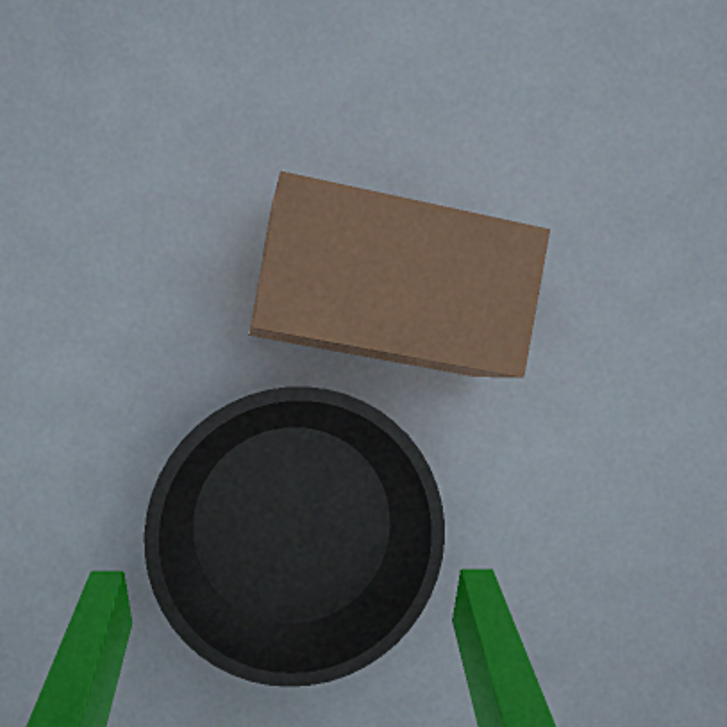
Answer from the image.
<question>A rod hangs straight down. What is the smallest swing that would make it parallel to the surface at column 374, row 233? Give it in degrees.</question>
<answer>90°</answer>
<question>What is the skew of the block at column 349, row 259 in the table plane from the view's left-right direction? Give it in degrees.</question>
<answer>10°</answer>
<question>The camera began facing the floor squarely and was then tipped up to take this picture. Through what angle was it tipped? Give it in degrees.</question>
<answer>11°</answer>
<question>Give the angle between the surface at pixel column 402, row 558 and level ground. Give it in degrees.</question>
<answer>56°</answer>
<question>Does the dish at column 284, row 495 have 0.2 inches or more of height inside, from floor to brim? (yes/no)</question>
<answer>yes</answer>
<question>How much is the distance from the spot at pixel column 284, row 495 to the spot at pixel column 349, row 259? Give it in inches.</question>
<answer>2.1 inches</answer>
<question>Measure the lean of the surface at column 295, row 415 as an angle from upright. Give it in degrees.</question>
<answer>33°</answer>
